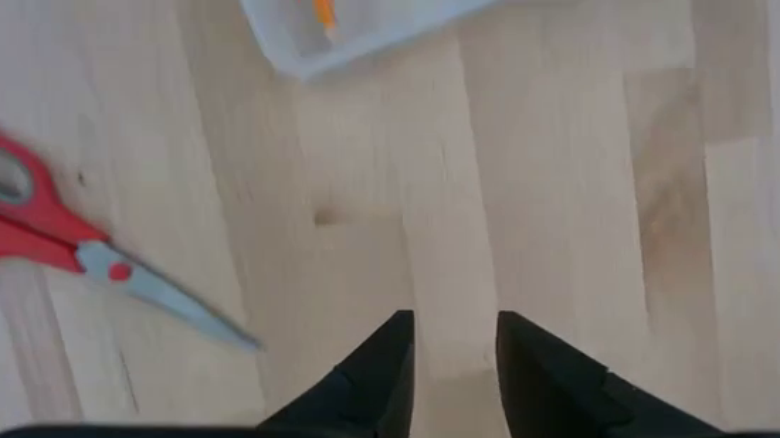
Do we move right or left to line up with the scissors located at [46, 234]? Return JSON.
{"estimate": "left"}
